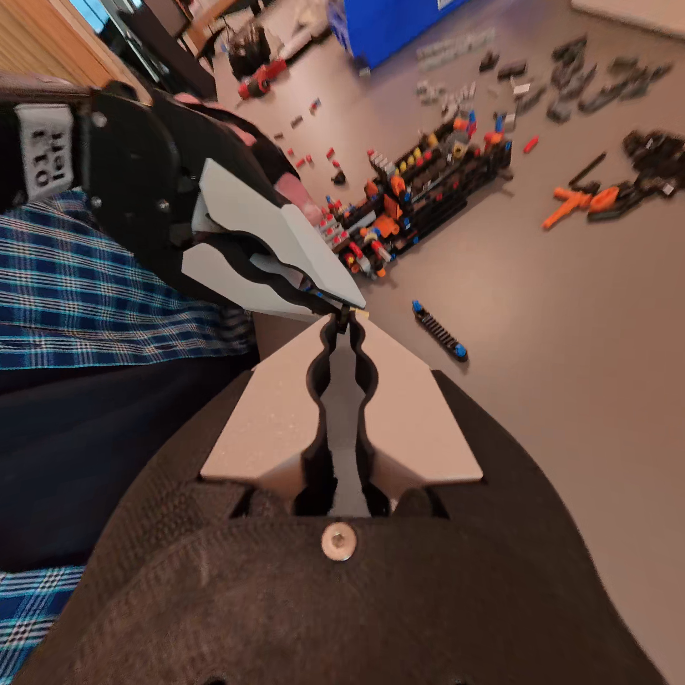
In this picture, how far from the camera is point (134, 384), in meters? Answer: 0.206
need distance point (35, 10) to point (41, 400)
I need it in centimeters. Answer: 75.9
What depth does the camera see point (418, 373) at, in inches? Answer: 3.7
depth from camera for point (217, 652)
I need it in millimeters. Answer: 38
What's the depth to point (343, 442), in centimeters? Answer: 20.0
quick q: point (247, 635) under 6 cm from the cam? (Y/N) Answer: Y
